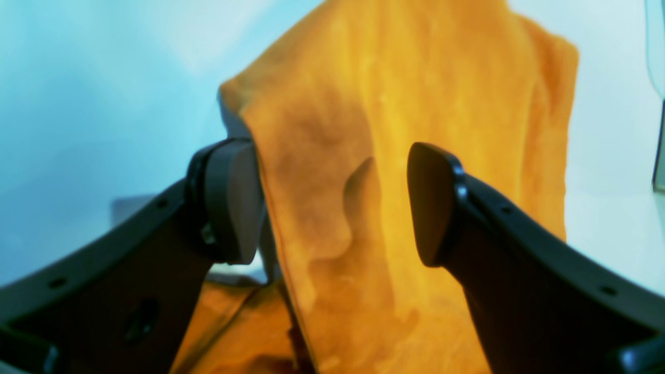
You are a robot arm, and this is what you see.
Compute the depth of the t-shirt at (389, 78) in camera coordinates. In cm, please.
Maybe 14.9 centimeters.
Compute the depth of pixel (147, 40) in camera coordinates. In cm, please.
Maybe 11.9 centimeters.
Compute the depth of pixel (31, 235) in camera coordinates. In cm, please.
Maybe 11.0 centimeters.
Compute the depth of pixel (202, 62) in camera coordinates. In cm, please.
Maybe 12.7 centimeters.
Compute the depth of pixel (21, 59) in camera coordinates. In cm, please.
Maybe 10.5 centimeters.
